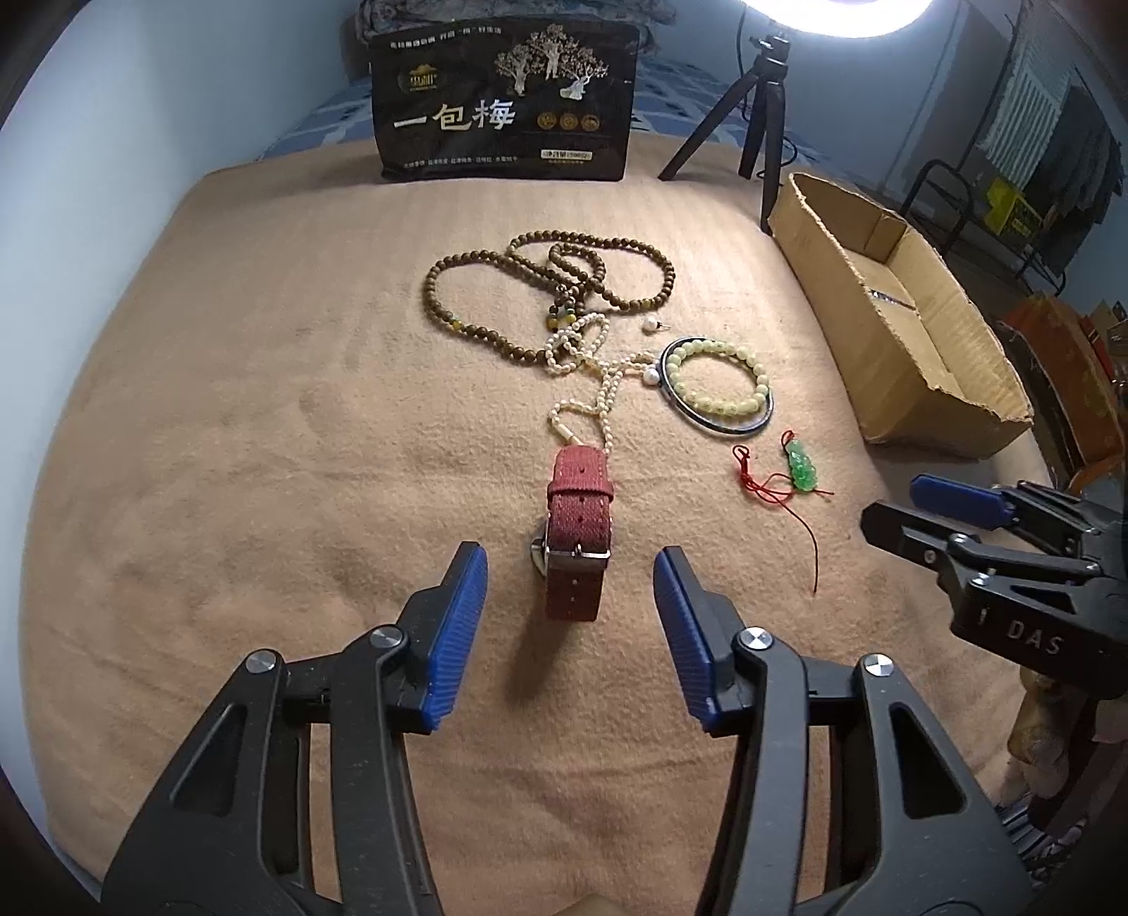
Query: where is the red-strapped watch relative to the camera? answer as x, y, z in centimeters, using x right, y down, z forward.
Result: 0.3, 3.2, 13.0
